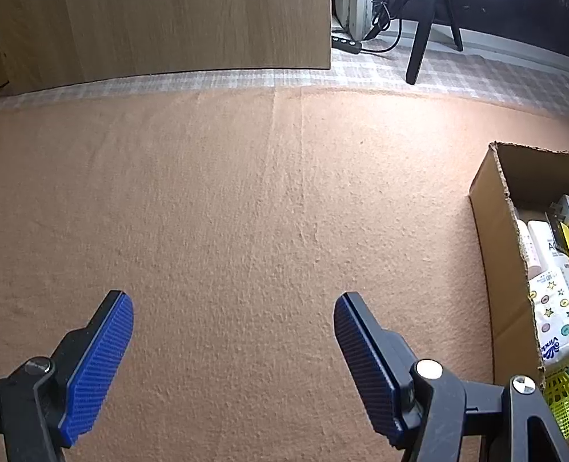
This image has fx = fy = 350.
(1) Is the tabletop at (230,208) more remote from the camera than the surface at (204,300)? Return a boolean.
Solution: true
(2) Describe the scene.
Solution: A robot gripper with two blue-padded fingers is held over a wide, bare brown surface. At the right edge is a cardboard box with several items in it, including something white with colourful stars. Beyond the surface are a pale checked area, a wooden panel, some black legs and a cable.
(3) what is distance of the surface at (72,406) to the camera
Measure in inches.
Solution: 2.4 in
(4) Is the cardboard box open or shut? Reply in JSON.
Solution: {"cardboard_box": "open"}
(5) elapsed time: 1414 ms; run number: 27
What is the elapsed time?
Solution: 1414 ms
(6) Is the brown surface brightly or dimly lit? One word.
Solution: Brightly
